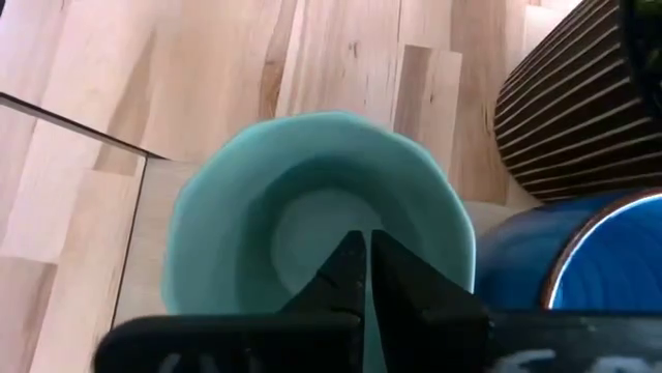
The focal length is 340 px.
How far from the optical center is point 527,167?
218 millimetres

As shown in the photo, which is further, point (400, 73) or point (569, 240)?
point (400, 73)

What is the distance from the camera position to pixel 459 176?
241mm

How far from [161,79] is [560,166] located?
0.907ft

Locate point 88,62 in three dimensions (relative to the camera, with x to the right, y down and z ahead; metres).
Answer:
(-0.191, -0.096, 0.255)

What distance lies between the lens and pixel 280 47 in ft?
0.839

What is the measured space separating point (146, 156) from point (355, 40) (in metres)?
0.179

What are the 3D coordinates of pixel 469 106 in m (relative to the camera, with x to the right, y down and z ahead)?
(0.098, -0.060, 0.248)

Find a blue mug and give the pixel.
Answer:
[579,254]

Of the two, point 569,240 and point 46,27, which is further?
point 46,27

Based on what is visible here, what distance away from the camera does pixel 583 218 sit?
90 mm

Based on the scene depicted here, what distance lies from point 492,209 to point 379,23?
0.537 feet

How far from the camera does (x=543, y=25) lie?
25.6cm

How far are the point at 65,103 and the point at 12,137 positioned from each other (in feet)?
0.148

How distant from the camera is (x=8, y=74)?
25.5cm

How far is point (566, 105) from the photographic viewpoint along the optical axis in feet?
0.539

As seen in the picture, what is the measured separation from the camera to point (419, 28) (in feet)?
0.841
